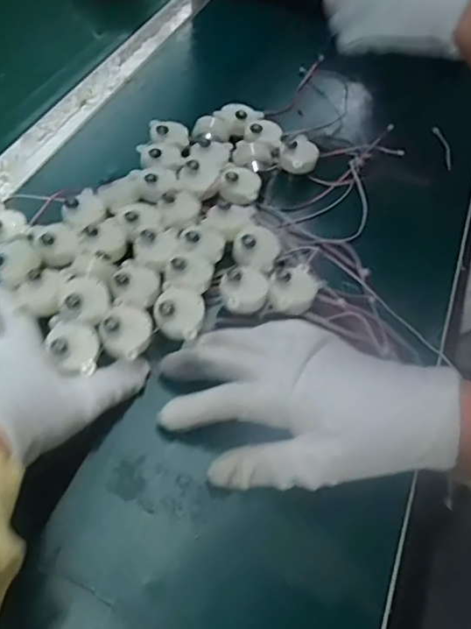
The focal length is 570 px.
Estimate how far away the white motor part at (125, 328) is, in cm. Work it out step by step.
Edges: (125, 303), (125, 359)
Real span: about 3.5 cm
Span in the image = 359 - 303 = 56 px
Distance from the camera = focal length * real span / span in the image = 570 * 3.5 / 56 = 35.6 cm
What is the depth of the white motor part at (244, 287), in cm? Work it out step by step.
Edges: (218, 288), (269, 288)
Real span: about 3.4 cm
Span in the image = 269 - 218 = 51 px
Distance from the camera = focal length * real span / span in the image = 570 * 3.4 / 51 = 38.0 cm
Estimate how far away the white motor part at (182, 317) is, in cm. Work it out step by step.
Edges: (179, 287), (179, 341)
Real span: about 3.4 cm
Span in the image = 341 - 287 = 54 px
Distance from the camera = focal length * real span / span in the image = 570 * 3.4 / 54 = 35.9 cm
